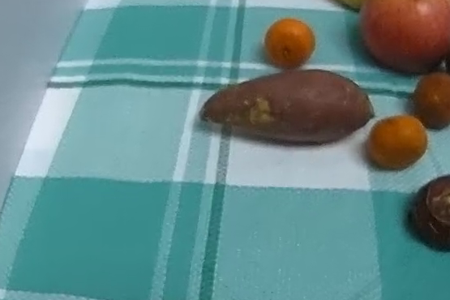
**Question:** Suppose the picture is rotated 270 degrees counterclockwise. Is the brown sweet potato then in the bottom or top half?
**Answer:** Bottom.

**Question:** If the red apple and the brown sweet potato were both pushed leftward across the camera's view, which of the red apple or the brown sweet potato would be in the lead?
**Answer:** The brown sweet potato.

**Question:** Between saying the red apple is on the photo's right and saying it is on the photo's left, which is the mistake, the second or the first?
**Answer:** The second.

